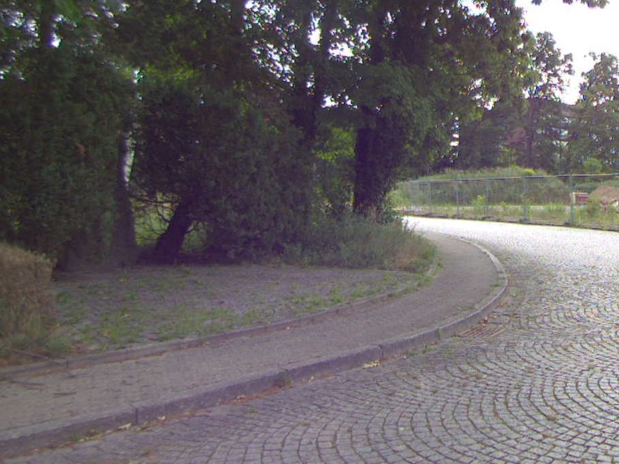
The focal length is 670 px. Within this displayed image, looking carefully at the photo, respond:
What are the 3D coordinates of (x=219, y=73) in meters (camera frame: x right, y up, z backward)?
(-1.76, 3.12, -14.13)

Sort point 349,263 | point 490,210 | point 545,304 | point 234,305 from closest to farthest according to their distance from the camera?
point 234,305
point 545,304
point 349,263
point 490,210

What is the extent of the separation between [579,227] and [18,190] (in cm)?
1783

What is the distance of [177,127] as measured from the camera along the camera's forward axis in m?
12.5

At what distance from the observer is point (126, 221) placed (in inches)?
638

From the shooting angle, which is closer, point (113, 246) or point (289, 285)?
point (289, 285)

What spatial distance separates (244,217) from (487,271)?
4.53 m

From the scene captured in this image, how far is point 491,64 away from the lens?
17973 mm

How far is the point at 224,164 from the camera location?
1238cm

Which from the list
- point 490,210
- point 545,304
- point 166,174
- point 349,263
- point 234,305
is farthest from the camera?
point 490,210

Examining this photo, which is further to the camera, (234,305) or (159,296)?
(159,296)

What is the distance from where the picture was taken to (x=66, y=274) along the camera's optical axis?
1112 centimetres

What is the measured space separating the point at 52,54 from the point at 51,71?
0.22 meters

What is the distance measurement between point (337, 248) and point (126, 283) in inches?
155

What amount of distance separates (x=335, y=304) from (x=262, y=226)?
5121 mm

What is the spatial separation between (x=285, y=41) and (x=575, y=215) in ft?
53.3

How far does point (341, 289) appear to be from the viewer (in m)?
9.46

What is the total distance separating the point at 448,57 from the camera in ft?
67.9

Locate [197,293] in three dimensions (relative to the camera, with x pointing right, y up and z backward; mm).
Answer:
(-1391, -749, -9252)

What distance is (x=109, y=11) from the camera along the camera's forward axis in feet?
39.1

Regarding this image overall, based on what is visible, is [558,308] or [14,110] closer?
[558,308]

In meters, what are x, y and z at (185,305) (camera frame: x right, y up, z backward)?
(-1.39, -0.81, -8.36)

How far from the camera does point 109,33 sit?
12439 millimetres
